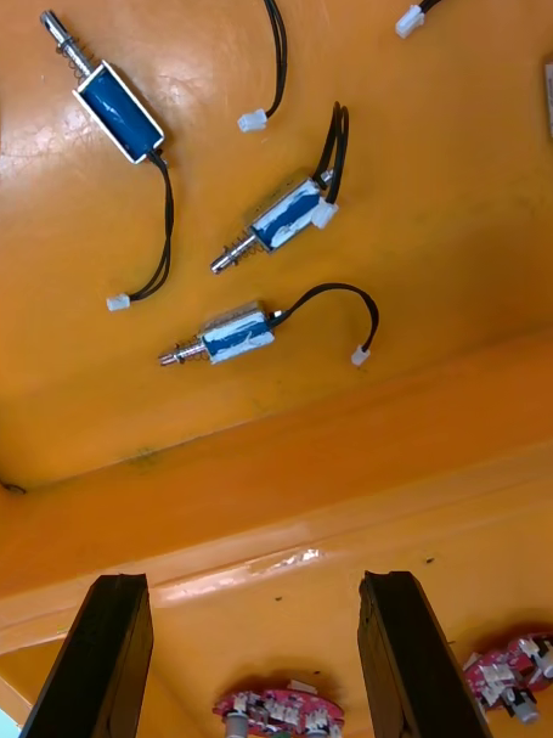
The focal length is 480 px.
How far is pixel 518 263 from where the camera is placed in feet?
0.679

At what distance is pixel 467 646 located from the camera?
1.089ft

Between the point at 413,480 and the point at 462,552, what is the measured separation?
5.67 inches

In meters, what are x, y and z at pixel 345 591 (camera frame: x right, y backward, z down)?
(0.043, -0.298, 0.138)

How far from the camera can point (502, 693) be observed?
0.339m

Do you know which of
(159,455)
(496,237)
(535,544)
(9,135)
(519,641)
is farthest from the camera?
(519,641)

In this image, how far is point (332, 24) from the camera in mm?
162

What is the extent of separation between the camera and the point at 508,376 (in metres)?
0.209

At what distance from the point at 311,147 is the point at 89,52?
0.085m

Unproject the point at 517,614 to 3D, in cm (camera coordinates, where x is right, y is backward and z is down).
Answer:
(15.8, -31.9, 16.2)

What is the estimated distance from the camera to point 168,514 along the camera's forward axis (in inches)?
8.05

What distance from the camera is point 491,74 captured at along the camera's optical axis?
0.173 meters

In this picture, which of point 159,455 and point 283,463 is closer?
point 283,463

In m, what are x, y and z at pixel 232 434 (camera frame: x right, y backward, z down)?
(-0.022, -0.236, 0.032)

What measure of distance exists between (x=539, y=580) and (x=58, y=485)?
0.293 metres

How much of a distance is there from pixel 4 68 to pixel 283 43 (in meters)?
0.098

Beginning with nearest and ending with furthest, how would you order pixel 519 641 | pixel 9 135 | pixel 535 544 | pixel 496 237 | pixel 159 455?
pixel 9 135 → pixel 496 237 → pixel 159 455 → pixel 535 544 → pixel 519 641

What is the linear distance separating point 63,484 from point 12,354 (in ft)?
0.249

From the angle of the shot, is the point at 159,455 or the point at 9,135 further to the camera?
the point at 159,455

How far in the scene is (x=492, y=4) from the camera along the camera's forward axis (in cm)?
16.3

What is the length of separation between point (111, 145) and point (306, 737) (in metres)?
0.403

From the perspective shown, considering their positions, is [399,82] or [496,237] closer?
[399,82]

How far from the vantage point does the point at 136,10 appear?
6.15 inches
